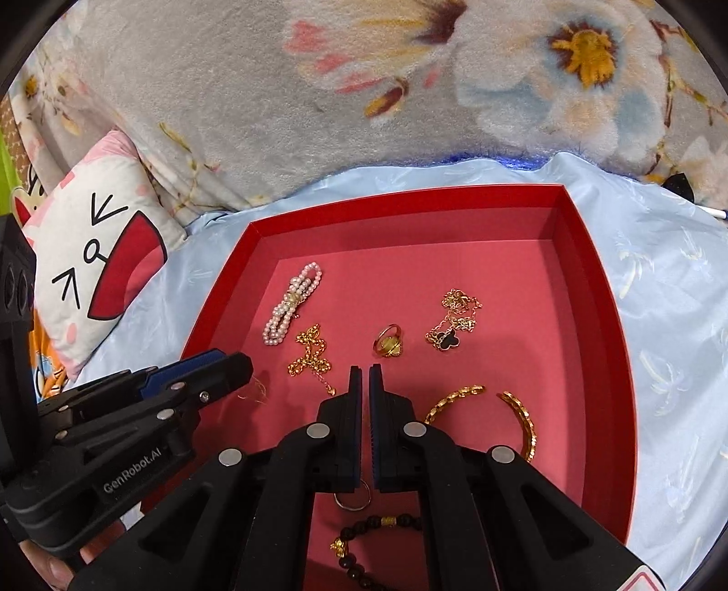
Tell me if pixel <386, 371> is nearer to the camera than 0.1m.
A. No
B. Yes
A
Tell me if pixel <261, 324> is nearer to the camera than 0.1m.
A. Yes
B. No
B
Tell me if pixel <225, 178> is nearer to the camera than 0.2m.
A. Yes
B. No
B
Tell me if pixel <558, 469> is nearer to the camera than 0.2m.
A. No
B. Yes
B
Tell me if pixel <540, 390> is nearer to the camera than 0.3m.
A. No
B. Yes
B
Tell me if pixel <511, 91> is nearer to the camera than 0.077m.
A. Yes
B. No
B
